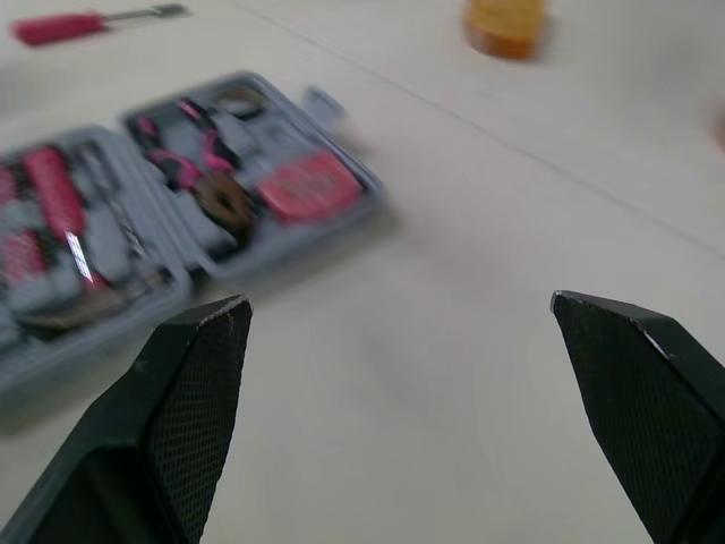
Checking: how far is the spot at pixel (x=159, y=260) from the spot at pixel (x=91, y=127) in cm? 15.8 cm
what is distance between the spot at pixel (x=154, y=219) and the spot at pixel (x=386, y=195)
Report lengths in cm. 14.6 cm
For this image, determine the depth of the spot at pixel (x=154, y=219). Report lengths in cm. 27.1 cm
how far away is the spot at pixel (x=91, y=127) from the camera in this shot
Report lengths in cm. 33.3 cm
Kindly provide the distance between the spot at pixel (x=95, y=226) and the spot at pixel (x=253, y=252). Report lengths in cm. 10.7 cm
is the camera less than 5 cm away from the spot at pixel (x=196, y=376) no
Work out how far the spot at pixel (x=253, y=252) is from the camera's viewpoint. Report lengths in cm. 25.3 cm
